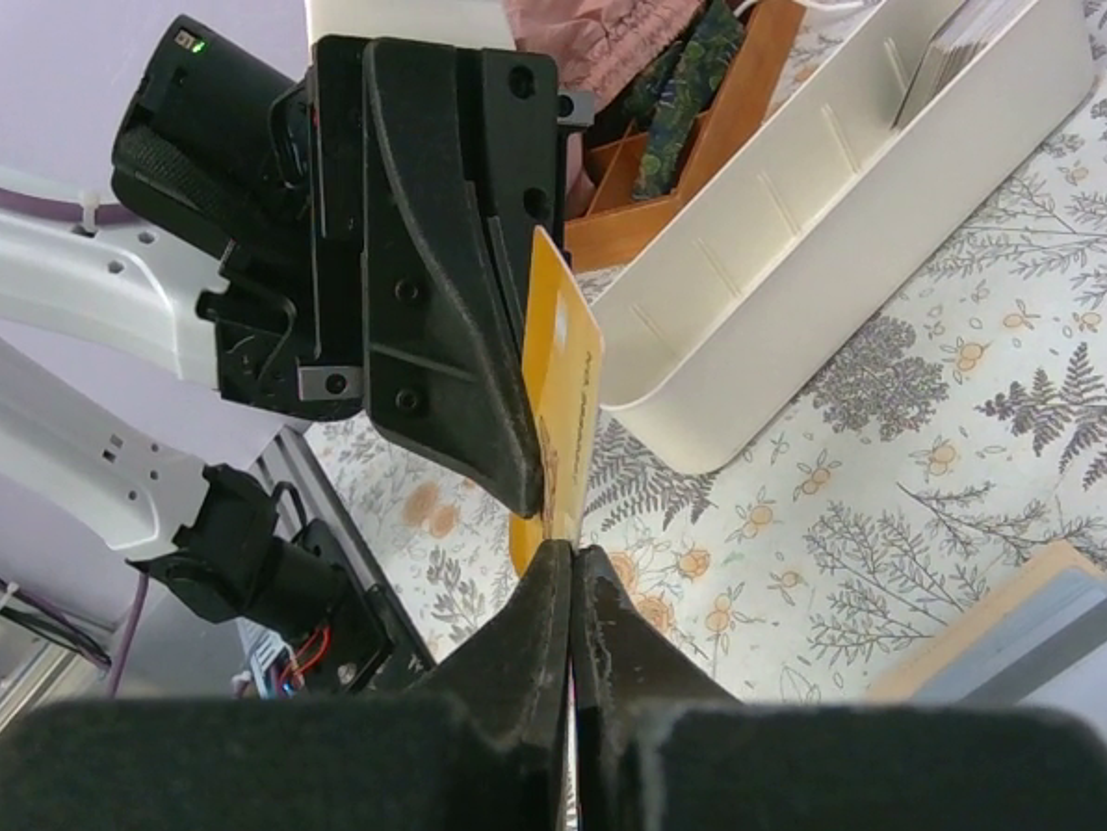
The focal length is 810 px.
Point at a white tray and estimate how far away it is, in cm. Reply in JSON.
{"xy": [810, 237], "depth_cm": 39.8}
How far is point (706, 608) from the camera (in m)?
0.41
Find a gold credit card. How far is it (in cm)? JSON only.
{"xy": [552, 395], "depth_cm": 15.3}
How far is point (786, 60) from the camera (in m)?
0.64
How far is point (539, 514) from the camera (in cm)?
16.6
